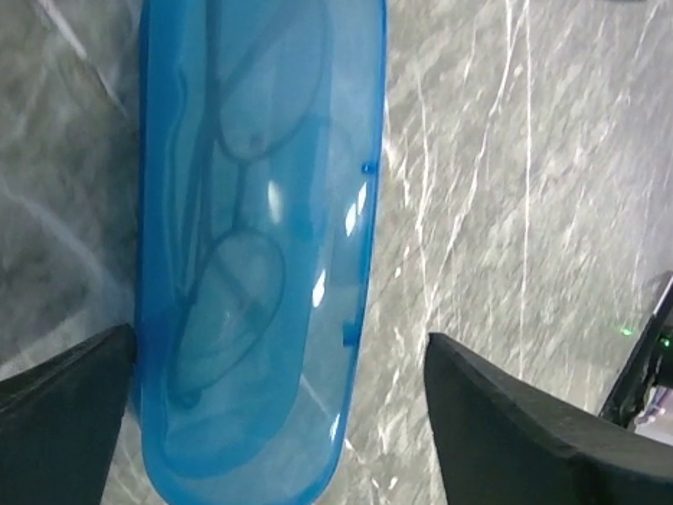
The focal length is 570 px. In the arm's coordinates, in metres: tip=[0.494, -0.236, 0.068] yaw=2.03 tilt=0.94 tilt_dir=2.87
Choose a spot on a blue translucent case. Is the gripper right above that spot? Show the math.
Blue translucent case: pixel (264, 19)
Where the gripper would land: (260, 336)
Offset right in the picture ≈ 0.002 m
Offset up in the picture ≈ 0.081 m
Picture right, in the arm's axes = (cos(yaw), sin(yaw)) = (cos(2.03), sin(2.03)) = (-0.443, 0.896)
Picture up, in the arm's axes = (-sin(yaw), cos(yaw)) = (-0.896, -0.443)
Move = offset right · picture right + offset up · picture up = 0.002 · (-0.443, 0.896) + 0.081 · (-0.896, -0.443) = (-0.073, -0.034) m
Goal = tip + move = (0.494, -0.236) + (-0.073, -0.034) = (0.421, -0.270) m
Length of the move = √((-0.073)² + (-0.034)²) = 0.081 m
Lined up (within 0.02 m)? 0.081 ≥ 0.02, so no
